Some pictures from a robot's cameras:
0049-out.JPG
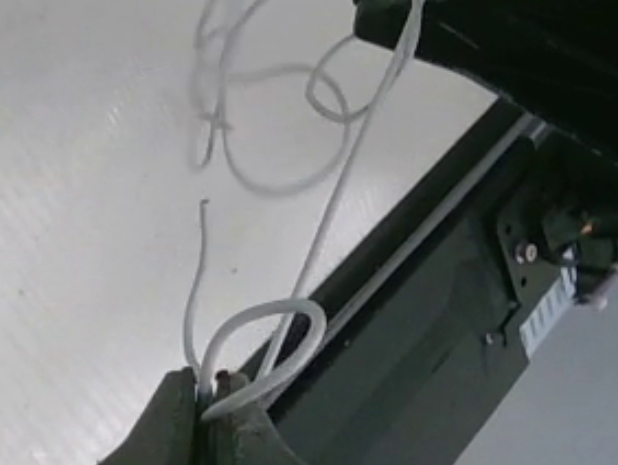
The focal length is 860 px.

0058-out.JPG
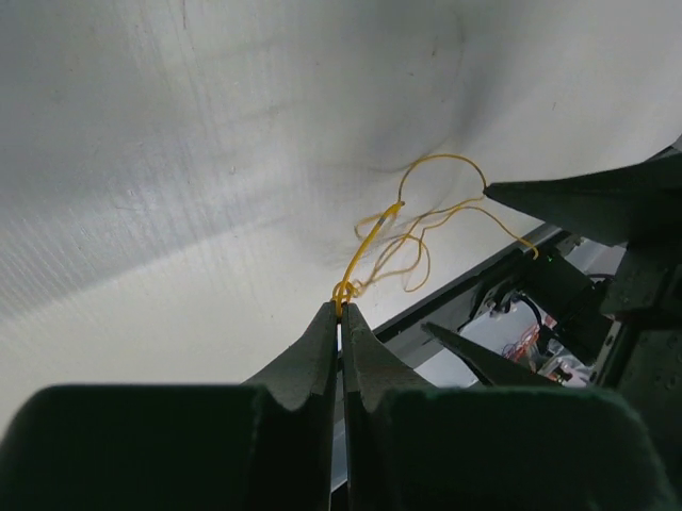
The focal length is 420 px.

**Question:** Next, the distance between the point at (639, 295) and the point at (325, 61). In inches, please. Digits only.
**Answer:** 6.7

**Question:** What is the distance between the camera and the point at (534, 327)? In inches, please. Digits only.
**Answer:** 35.6

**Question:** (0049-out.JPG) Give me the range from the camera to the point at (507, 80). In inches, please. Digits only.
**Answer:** 8.3

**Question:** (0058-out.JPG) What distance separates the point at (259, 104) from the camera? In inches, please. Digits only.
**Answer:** 5.6

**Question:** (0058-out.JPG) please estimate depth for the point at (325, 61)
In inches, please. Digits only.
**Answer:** 5.8

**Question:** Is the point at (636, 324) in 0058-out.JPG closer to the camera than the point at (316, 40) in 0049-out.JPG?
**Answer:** yes

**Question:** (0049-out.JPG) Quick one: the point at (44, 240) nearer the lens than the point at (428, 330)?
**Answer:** yes

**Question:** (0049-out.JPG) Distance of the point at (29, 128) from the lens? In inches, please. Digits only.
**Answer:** 11.7

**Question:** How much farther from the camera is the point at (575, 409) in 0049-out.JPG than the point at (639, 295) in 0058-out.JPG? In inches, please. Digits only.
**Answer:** 17.0

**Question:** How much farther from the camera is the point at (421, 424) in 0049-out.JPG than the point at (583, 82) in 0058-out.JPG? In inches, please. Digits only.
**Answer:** 8.4

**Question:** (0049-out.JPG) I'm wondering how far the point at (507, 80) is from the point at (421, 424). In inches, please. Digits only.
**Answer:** 12.3

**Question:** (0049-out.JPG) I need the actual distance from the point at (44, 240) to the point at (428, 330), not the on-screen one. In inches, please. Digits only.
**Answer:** 9.5

